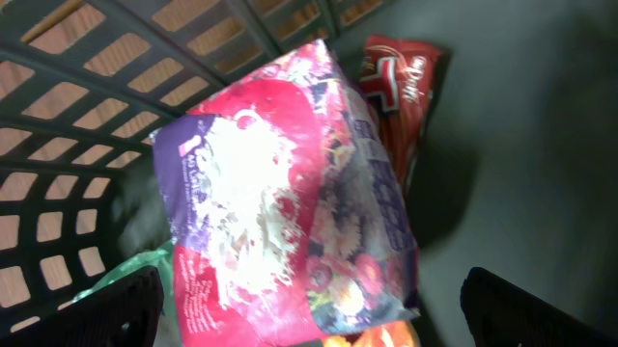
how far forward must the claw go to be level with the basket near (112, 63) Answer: 6.7 centimetres
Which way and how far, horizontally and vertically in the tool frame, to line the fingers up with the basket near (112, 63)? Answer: 8.3 centimetres to the left and 5.7 centimetres up
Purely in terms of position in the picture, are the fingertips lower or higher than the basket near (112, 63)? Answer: Lower
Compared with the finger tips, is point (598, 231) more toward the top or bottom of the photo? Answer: Top
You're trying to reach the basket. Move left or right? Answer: Left
